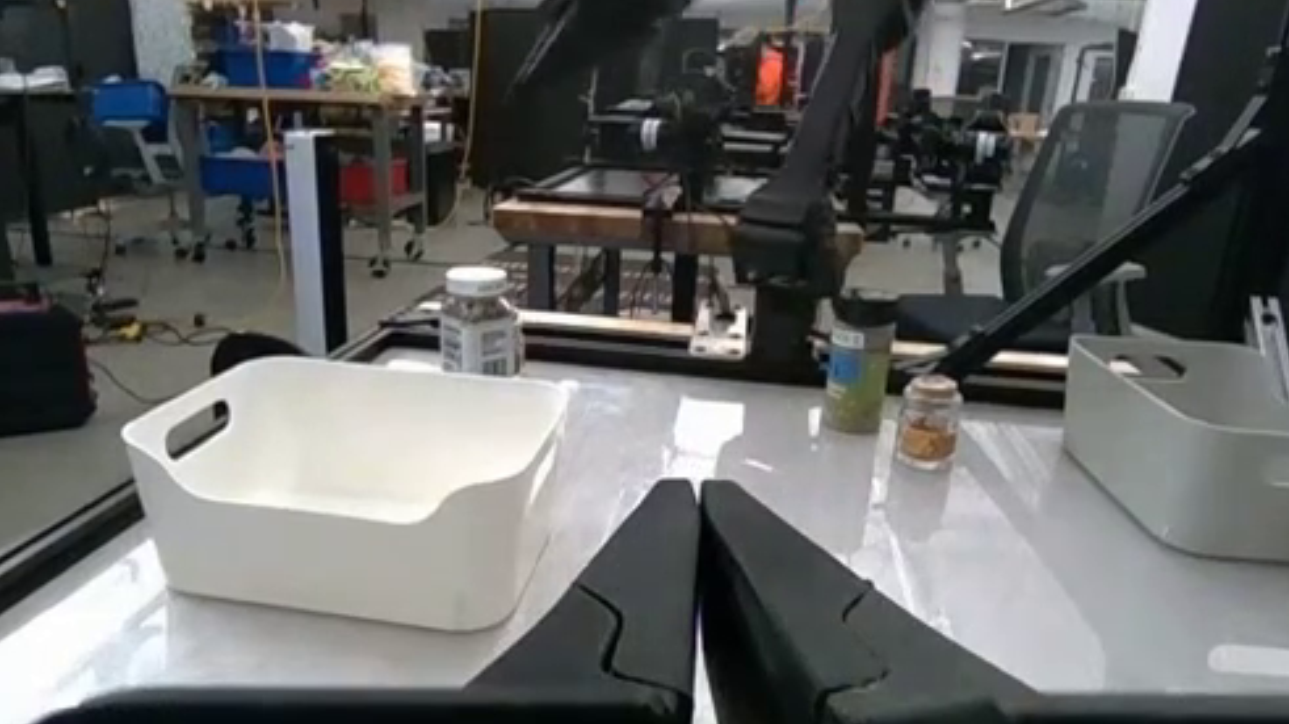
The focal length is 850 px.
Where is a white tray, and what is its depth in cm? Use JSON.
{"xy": [418, 457], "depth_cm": 49.2}
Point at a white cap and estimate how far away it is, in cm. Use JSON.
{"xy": [471, 279], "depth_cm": 53.9}
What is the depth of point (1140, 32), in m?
3.639
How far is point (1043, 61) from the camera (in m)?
3.758
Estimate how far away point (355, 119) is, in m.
4.444
